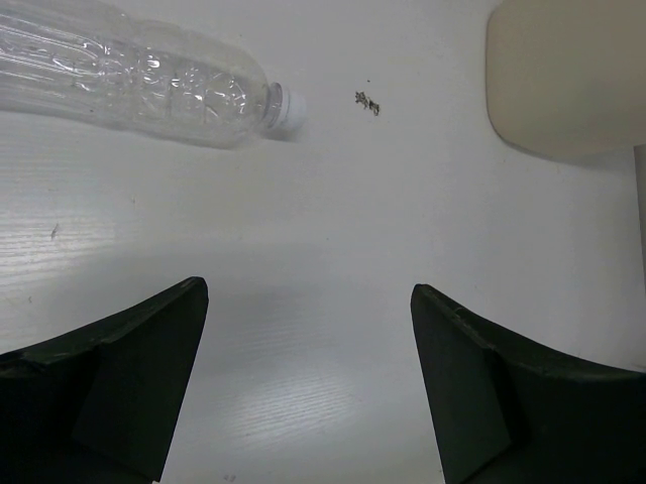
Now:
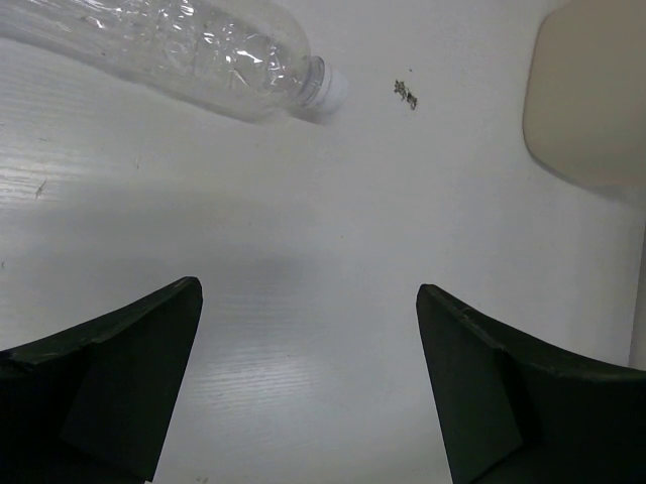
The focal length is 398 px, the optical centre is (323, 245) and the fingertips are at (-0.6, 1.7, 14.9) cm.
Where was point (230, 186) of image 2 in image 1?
[218, 208]
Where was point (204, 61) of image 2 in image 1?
[177, 102]
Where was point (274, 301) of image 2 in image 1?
[280, 319]
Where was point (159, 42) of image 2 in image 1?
[136, 94]
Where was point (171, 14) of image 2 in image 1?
[141, 69]
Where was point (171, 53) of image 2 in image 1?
[147, 101]
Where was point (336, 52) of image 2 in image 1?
[293, 76]
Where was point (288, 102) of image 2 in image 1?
[255, 126]
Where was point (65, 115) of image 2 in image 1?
[67, 167]
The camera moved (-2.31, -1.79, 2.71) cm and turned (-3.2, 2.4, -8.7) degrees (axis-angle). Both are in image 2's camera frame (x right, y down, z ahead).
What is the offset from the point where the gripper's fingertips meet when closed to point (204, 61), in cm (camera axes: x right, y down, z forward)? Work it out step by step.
In image 1: (177, 102)
Lens distortion: small
Corrected for the turn = (177, 102) rotated by (3.2, -2.4, 8.7) degrees = (180, 51)
Disparity in x = 180 − 204 = -24 px
Pixels from centre = 180 − 323 = -143 px
Depth = (focal length × move right − pixels from centre × move ahead) ÷ disparity = (398 × (-2.31) − (-143) × 2.71) ÷ (-24) = (-919.38 − (-387.53)) ÷ (-24) = -531.85 ÷ (-24) = 22.2 cm
Right of the camera ≈ -6.7 cm
Down from the camera ≈ -10.4 cm
Offset = (right, down, depth) − fingertips = (-6.7, -10.4, 22.2) − (-0.6, 1.7, 14.9) = (-6.1, -12.1, 7.3) cm
Between the fingers? no
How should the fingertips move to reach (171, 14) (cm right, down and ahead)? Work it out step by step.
In image 1: (141, 69)
Lens distortion: small
Corrected for the turn = (141, 69) rotated by (3.2, -2.4, 8.7) degrees = (147, 10)
Disparity in x = 147 − 171 = -24 px
Pixels from centre = 147 − 323 = -176 px
Depth = (focal length × move right − pixels from centre × move ahead) ÷ disparity = (398 × (-2.31) − (-176) × 2.71) ÷ (-24) = (-919.38 − (-476.96)) ÷ (-24) = -442.42 ÷ (-24) = 18.4 cm
Right of the camera ≈ -7.1 cm
Down from the camera ≈ -10.9 cm
Offset = (right, down, depth) − fingertips = (-7.1, -10.9, 18.4) − (-0.6, 1.7, 14.9) = (-6.5, -12.6, 3.5) cm
Between the fingers? no
